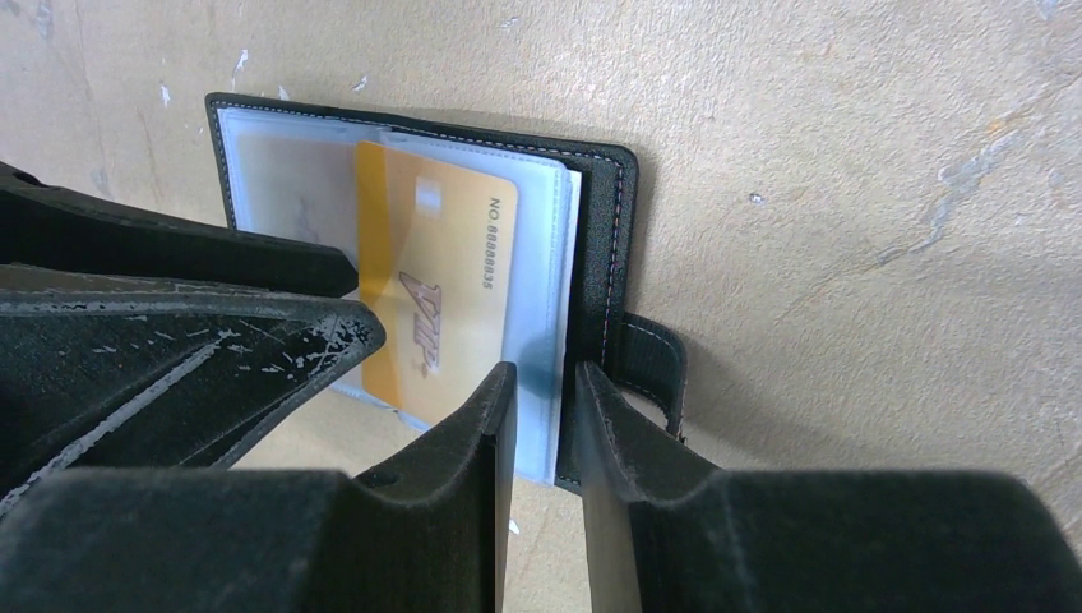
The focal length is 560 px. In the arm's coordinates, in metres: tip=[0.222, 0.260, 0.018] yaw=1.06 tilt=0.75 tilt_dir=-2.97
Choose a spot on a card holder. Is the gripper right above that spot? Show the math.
Card holder: pixel (622, 341)
Going straight down, the gripper lands at: (546, 371)
Offset right in the image ≈ 0.018 m
Offset up in the image ≈ 0.010 m
Image right, in the arm's axes = (cos(yaw), sin(yaw)) = (cos(1.06), sin(1.06)) = (0.489, 0.872)
Image up, in the arm's axes = (-sin(yaw), cos(yaw)) = (-0.872, 0.489)
Move = offset right · image right + offset up · image up = 0.018 · (0.489, 0.872) + 0.010 · (-0.872, 0.489) = (0.000, 0.021) m
Target = tip + move = (0.222, 0.260) + (0.000, 0.021) = (0.222, 0.281) m
Length of the move = √(0.000² + 0.021²) = 0.021 m
Lined up (within 0.02 m)? 0.021 ≥ 0.02, so no
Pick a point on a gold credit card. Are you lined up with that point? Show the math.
Gold credit card: pixel (438, 210)
Going straight down, the gripper lands at: (546, 371)
Offset right in the image ≈ -0.031 m
Offset up in the image ≈ 0.041 m
Image right, in the arm's axes = (cos(yaw), sin(yaw)) = (cos(1.06), sin(1.06)) = (0.489, 0.872)
Image up, in the arm's axes = (-sin(yaw), cos(yaw)) = (-0.872, 0.489)
Move = offset right · image right + offset up · image up = -0.031 · (0.489, 0.872) + 0.041 · (-0.872, 0.489) = (-0.051, -0.007) m
Target = tip + move = (0.222, 0.260) + (-0.051, -0.007) = (0.171, 0.253) m
Length of the move = √((-0.051)² + (-0.007)²) = 0.051 m
Lined up (within 0.02 m)? 0.051 ≥ 0.02, so no
